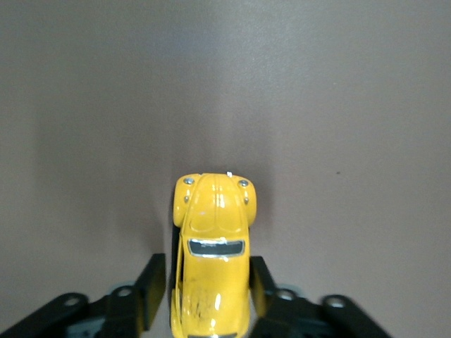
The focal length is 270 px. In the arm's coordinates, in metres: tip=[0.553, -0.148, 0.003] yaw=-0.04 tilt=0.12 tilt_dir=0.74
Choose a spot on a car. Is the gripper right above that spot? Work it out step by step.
Car: pixel (213, 246)
Going straight down, the gripper lands at: (209, 269)
Gap right in the picture ≈ 0.001 m
Gap up in the picture ≈ 0.023 m
Picture right, in the arm's axes = (cos(yaw), sin(yaw)) = (cos(-0.04), sin(-0.04)) = (0.999, -0.040)
Picture up, in the arm's axes = (-sin(yaw), cos(yaw)) = (0.040, 0.999)
Move = gap right × picture right + gap up × picture up = 0.001 × (0.999, -0.040) + 0.023 × (0.040, 0.999) = (0.002, 0.023) m
Target = tip + move = (0.553, -0.148) + (0.002, 0.023) = (0.555, -0.125) m
Distance to move = √(0.002² + 0.023²) = 0.023 m
Lined up (within 0.02 m)? 0.023 ≥ 0.02, so no
